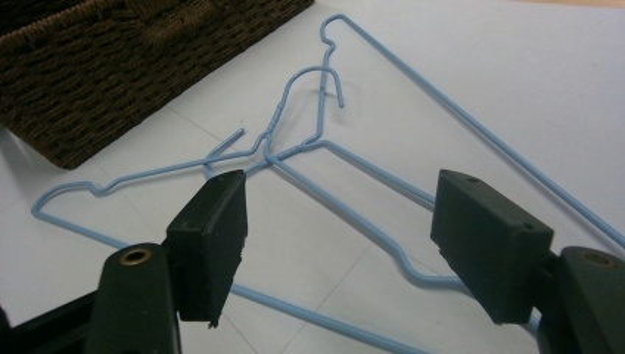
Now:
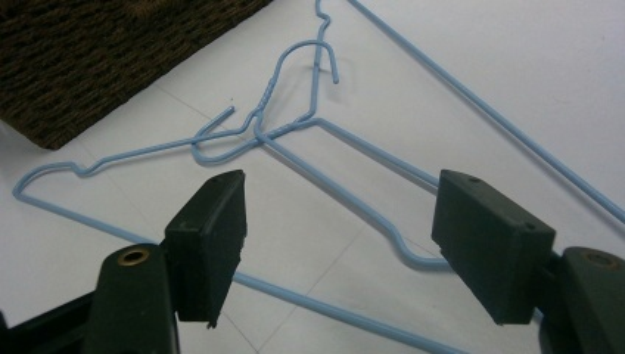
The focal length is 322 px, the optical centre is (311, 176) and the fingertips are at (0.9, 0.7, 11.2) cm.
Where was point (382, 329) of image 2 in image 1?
[389, 345]
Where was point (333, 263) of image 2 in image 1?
[340, 280]
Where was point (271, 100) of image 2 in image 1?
[280, 123]
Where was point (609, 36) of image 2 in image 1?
[600, 63]
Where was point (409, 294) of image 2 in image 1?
[414, 311]
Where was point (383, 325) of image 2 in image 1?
[390, 341]
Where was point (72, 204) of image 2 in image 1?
[89, 222]
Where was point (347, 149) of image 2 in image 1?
[352, 170]
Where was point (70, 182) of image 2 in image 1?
[86, 200]
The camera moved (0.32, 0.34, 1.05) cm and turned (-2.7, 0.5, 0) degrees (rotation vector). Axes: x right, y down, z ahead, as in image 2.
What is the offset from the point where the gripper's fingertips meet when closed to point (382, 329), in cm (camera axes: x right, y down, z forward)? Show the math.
Same point in image 1: (389, 345)
Lens distortion: small
Without the rotation = (389, 345) rotated by (2.7, -0.5, 0) degrees = (384, 326)
Shift in y = 326 − 329 = -3 px, too small to triangulate
Depth by eye ≈ 14.9 cm
Right of the camera = (x − centre x) × depth ÷ focal length = (382 − 311) × 14.9 ÷ 322 = 3.3 cm
Down from the camera = (y − centre y) × depth ÷ focal length = (329 − 176) × 14.9 ÷ 322 = 7.1 cm
From the fingertips = (right, down, depth) − fingertips = (3.3, 7.1, 14.9) − (0.9, 0.7, 11.2) = (2.4, 6.4, 3.7) cm
Between the fingers? no
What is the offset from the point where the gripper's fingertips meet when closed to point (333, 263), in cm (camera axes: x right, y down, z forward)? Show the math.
Same point in image 1: (340, 280)
Lens distortion: small
Without the rotation = (340, 280) rotated by (2.7, -0.5, 0) degrees = (337, 263)
Shift in x = 337 − 333 = 4 px, too small to triangulate
Depth by eye ≈ 17.4 cm
Right of the camera = (x − centre x) × depth ÷ focal length = (333 − 311) × 17.4 ÷ 322 = 1.2 cm
Down from the camera = (y − centre y) × depth ÷ focal length = (263 − 176) × 17.4 ÷ 322 = 4.7 cm
From the fingertips = (right, down, depth) − fingertips = (1.2, 4.7, 17.4) − (0.9, 0.7, 11.2) = (0.3, 4.0, 6.2) cm
Between the fingers? no
